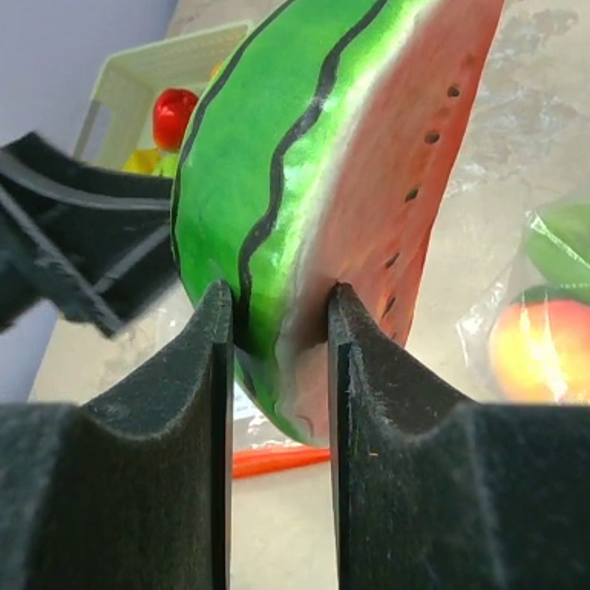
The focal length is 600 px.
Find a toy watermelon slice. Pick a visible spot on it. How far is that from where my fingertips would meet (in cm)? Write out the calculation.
Where the fingertips would meet: at (284, 294), depth ≈ 15.0 cm
Toy watermelon slice: at (325, 134), depth ≈ 11.8 cm
Forward = object depth - fingertip depth = 11.8 - 15.0 = -3.2 cm
Right of the fingertips ≈ 0.8 cm
Down from the fingertips ≈ -3.5 cm
Total distance = √(forward² + right² + down²) = √((-3.2)² + 0.8² + (-3.5)²) = 4.8 cm
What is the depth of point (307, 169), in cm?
12.0
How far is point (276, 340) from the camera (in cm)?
13.0
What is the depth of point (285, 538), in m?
0.474
